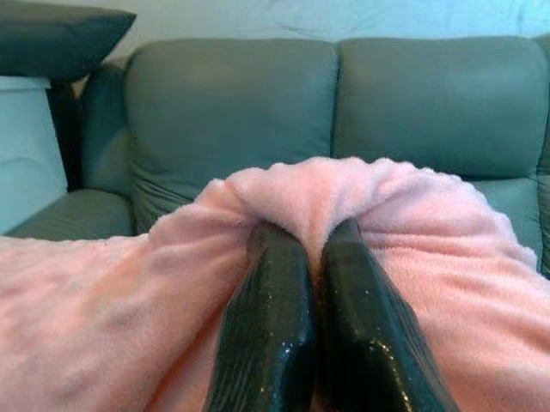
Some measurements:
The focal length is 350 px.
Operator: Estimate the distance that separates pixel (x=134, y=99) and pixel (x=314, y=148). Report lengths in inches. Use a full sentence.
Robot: A string stretched from pixel (x=134, y=99) to pixel (x=314, y=148) would measure 18.7 in.
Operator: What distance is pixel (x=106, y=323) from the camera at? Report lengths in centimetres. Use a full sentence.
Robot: From the viewpoint of this photo, pixel (x=106, y=323) is 10.1 cm away.
